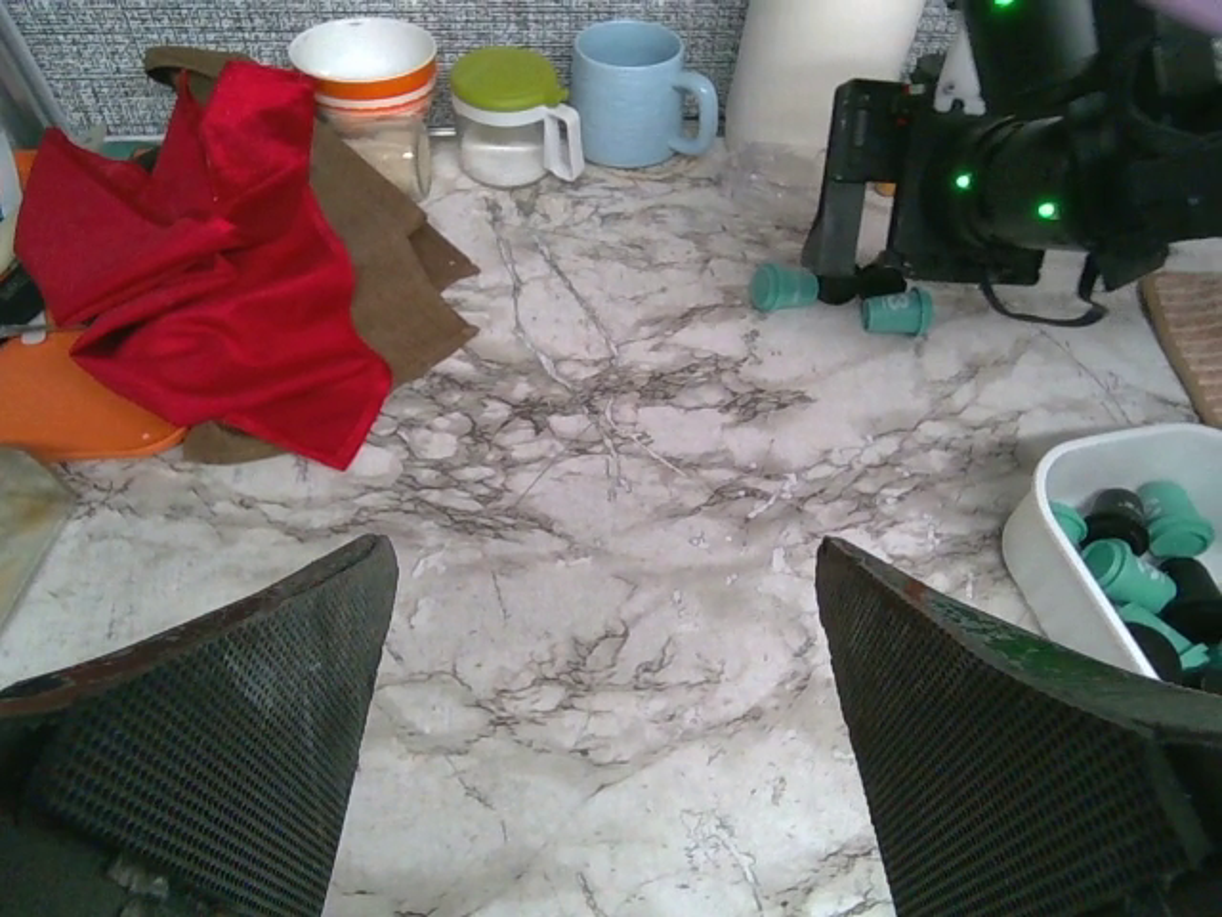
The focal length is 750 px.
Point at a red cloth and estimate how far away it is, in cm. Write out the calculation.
Position in the image: (205, 266)
Opposite edges: (70, 324), (345, 249)
Size in the image = √((345 − 70)² + (324 − 249)²) = 285 px
Actual size ≈ 17.5 cm
Depth = focal length × actual size ÷ size in the image = 750 × 17.5 ÷ 285 = 46.1 cm
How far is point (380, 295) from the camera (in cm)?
52.2
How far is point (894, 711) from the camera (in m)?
0.11
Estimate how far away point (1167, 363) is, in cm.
55.6
